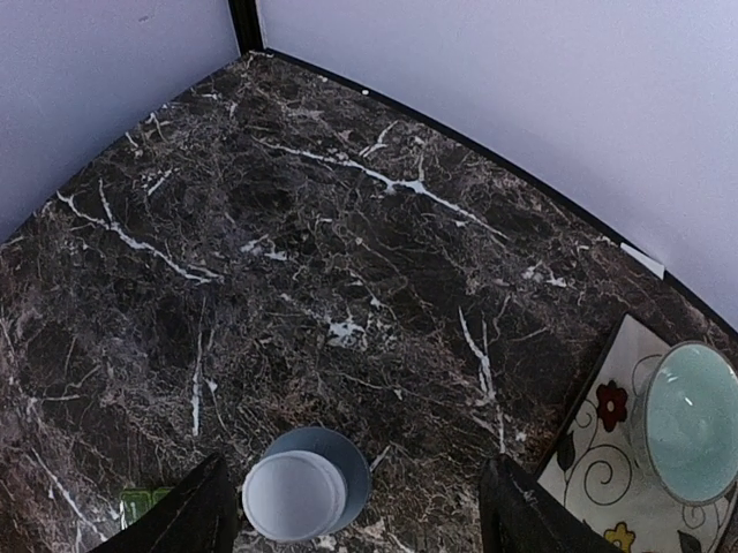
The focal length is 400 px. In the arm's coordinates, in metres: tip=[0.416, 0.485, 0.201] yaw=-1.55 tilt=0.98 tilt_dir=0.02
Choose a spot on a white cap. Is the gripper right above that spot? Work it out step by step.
White cap: at (293, 495)
Spot straight below the gripper: (360, 482)
Offset right in the picture ≈ -0.020 m
Offset up in the picture ≈ -0.006 m
Picture right, in the arm's axes = (cos(yaw), sin(yaw)) = (cos(-1.55), sin(-1.55)) = (0.021, -1.000)
Picture up, in the arm's axes = (-sin(yaw), cos(yaw)) = (1.000, 0.021)
Move = offset right × picture right + offset up × picture up = -0.020 × (0.021, -1.000) + (-0.006) × (1.000, 0.021) = (-0.006, 0.020) m
Target = tip + move = (0.416, 0.485) + (-0.006, 0.020) = (0.410, 0.505) m
Length of the move = √((-0.006)² + 0.020²) = 0.021 m
Lined up (within 0.02 m)? 0.021 ≥ 0.02, so no
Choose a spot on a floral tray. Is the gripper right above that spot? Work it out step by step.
Floral tray: at (590, 472)
Spot straight below the gripper: (360, 482)
Offset right in the picture ≈ 0.172 m
Offset up in the picture ≈ -0.010 m, after correcting for the viewing angle (in raw pixels, the point is above the landing spot)
Picture right, in the arm's axes = (cos(yaw), sin(yaw)) = (cos(-1.55), sin(-1.55)) = (0.021, -1.000)
Picture up, in the arm's axes = (-sin(yaw), cos(yaw)) = (1.000, 0.021)
Move = offset right × picture right + offset up × picture up = 0.172 × (0.021, -1.000) + (-0.010) × (1.000, 0.021) = (-0.006, -0.172) m
Target = tip + move = (0.416, 0.485) + (-0.006, -0.172) = (0.410, 0.313) m
Length of the move = √((-0.006)² + (-0.172)²) = 0.172 m
Lined up (within 0.02 m)? 0.172 ≥ 0.02, so no
